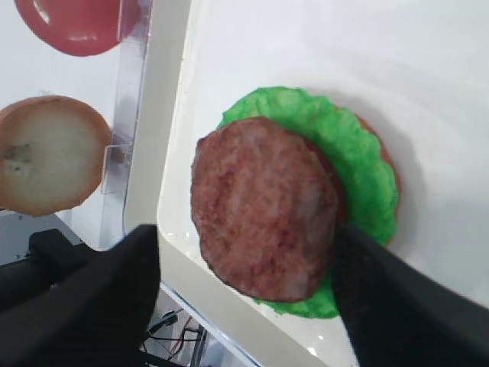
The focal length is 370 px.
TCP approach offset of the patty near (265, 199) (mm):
44
